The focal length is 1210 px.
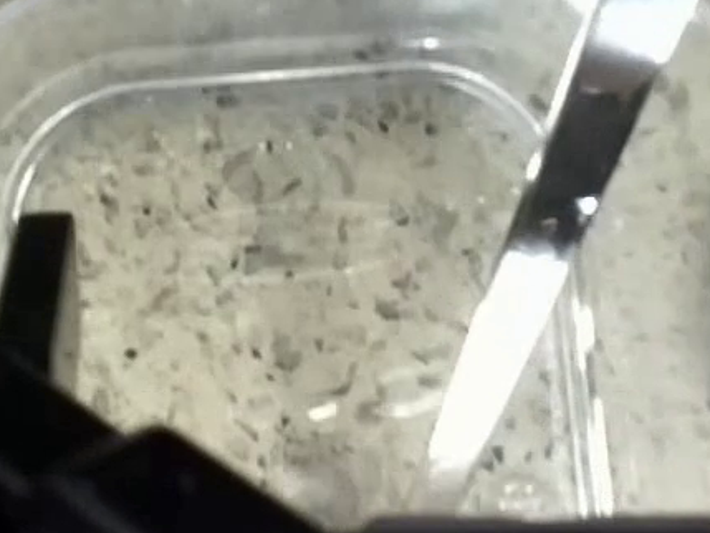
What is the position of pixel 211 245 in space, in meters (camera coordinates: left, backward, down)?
(0.025, -0.210, -0.004)

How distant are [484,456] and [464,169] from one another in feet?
0.164

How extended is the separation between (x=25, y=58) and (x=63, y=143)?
16 millimetres

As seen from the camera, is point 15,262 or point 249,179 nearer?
point 15,262

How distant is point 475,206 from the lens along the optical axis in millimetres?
219

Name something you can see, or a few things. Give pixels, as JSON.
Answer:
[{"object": "slim metal utensil", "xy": [596, 126]}]

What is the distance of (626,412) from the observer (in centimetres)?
22.7

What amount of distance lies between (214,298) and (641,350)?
77mm

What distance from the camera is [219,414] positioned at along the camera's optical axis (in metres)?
0.211

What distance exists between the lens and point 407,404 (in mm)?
218

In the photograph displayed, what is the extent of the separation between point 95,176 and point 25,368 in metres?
0.094

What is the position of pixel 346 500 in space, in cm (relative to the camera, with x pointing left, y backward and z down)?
(0.2, -21.7, 4.0)

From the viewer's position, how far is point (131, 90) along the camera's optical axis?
206 millimetres

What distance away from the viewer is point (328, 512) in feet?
0.709

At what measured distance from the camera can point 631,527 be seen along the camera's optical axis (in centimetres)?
10.5

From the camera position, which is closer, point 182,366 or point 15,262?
point 15,262

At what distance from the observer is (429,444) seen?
217mm

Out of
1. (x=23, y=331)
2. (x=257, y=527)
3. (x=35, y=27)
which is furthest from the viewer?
(x=35, y=27)
